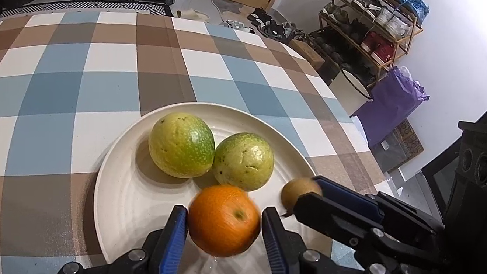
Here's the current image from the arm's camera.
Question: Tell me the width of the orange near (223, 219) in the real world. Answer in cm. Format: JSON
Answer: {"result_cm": 3.9}

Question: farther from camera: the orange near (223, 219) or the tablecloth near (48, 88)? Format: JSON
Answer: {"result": "tablecloth"}

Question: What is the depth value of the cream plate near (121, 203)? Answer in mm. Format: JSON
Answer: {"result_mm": 152}

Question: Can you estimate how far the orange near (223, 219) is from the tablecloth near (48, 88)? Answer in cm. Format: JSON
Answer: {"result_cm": 22.9}

